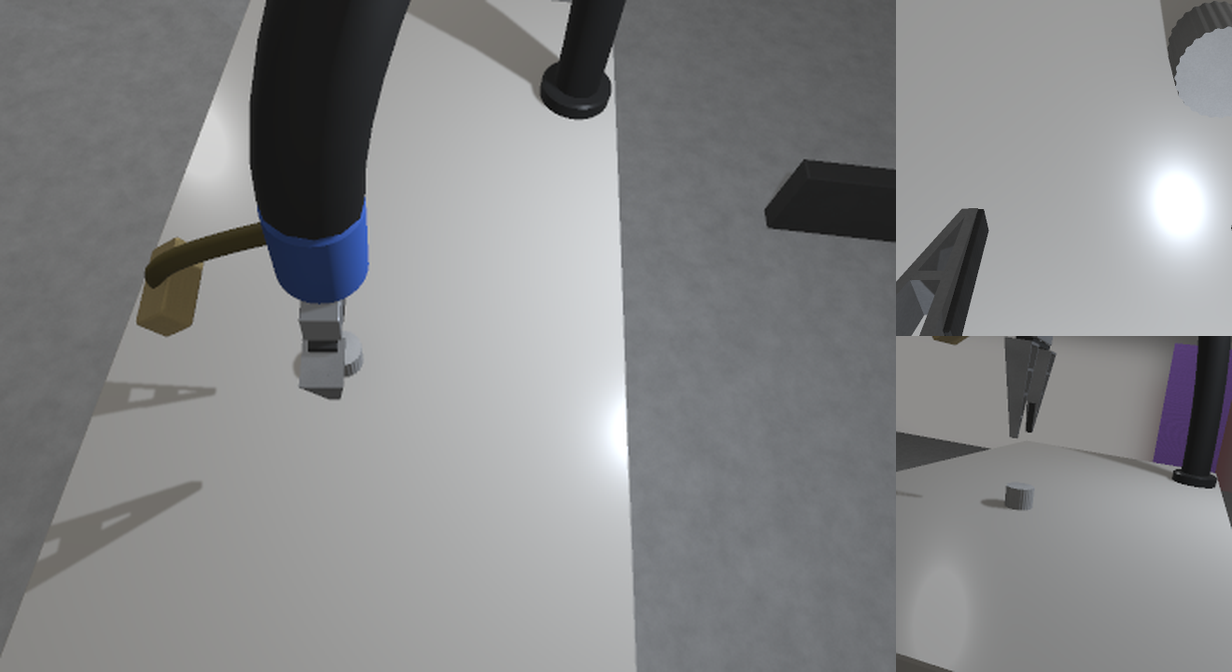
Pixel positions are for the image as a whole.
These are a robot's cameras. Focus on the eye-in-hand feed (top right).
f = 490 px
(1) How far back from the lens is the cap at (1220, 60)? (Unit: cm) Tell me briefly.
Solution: The estimated depth of the cap at (1220, 60) from the camera is 17.7 cm.
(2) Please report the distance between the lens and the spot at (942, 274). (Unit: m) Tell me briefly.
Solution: Measured from the camera, the spot at (942, 274) is 0.111 m away.
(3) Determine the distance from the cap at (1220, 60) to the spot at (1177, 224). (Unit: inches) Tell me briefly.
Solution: The estimated distance from the spot at (1177, 224) to the cap at (1220, 60) is 4.4 in.
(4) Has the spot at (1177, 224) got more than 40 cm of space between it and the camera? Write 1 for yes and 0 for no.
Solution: 0
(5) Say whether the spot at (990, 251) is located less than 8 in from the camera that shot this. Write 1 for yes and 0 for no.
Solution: 0
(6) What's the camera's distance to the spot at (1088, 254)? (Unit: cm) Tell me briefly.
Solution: The spot at (1088, 254) lies at roughly 28.3 cm from the camera.
